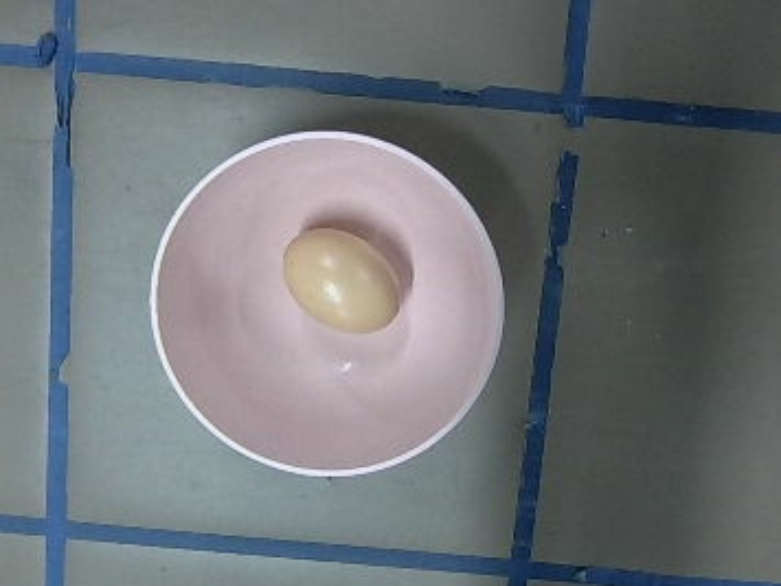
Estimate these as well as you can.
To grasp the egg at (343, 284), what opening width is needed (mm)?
Just about 57 mm.
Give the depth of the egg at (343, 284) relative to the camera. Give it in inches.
Its depth is about 18.0 in.
